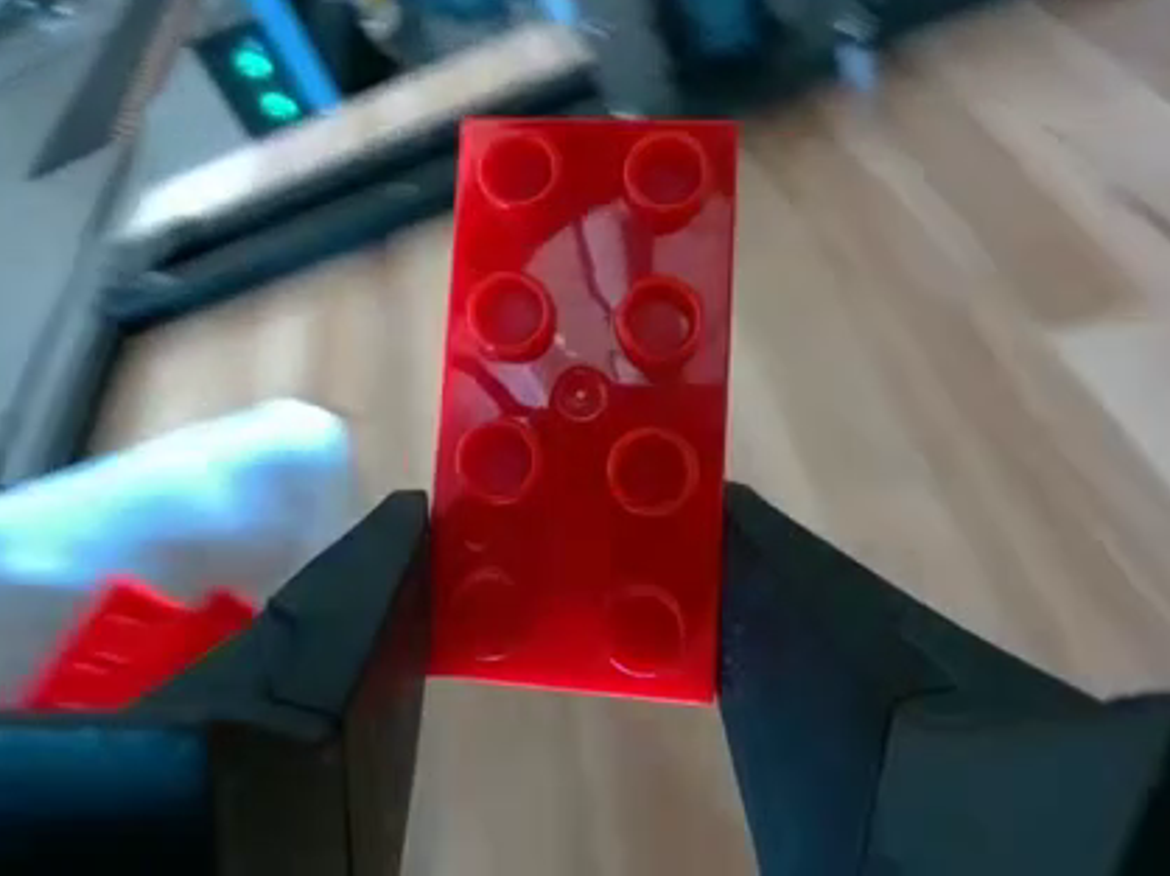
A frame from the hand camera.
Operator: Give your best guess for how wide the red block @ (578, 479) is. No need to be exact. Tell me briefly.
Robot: Best guess: 3 centimeters.
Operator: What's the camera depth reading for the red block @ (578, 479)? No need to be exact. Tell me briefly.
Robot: Close to 9 centimeters.
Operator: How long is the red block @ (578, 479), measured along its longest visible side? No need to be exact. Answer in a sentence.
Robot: I'd say 6 centimeters.
